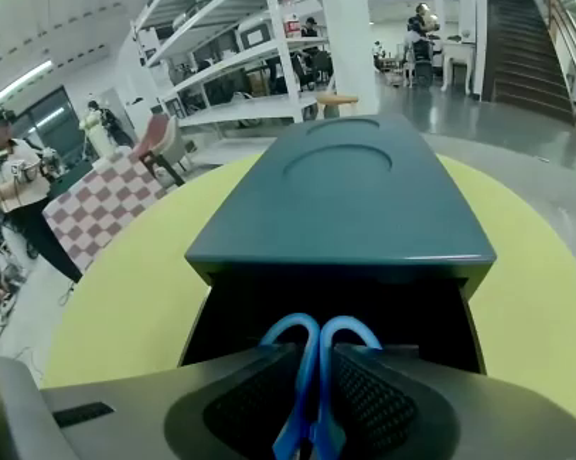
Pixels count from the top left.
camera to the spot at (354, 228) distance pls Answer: ~9.3cm
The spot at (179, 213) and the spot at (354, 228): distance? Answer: ~30.2cm
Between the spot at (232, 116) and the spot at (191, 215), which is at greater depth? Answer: the spot at (232, 116)
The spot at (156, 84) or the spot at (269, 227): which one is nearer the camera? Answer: the spot at (269, 227)
